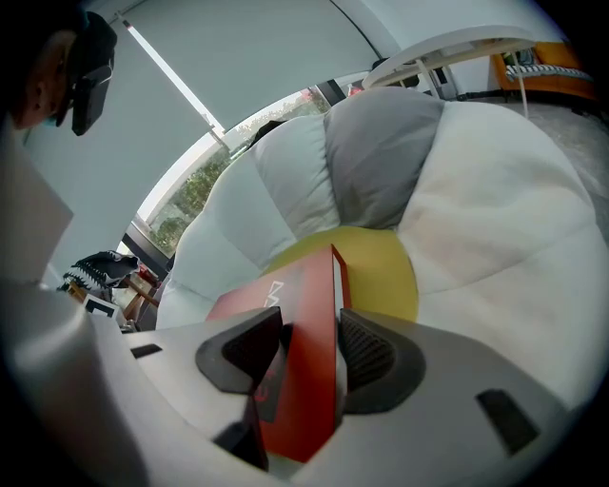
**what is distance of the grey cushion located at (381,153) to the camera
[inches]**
about 7.3in

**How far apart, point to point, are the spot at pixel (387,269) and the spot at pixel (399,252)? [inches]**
about 1.1in

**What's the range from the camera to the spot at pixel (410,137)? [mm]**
about 158mm

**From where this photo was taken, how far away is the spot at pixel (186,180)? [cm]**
about 69.2cm

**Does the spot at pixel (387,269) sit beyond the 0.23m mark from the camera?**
nope

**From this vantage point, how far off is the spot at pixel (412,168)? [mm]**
about 170mm

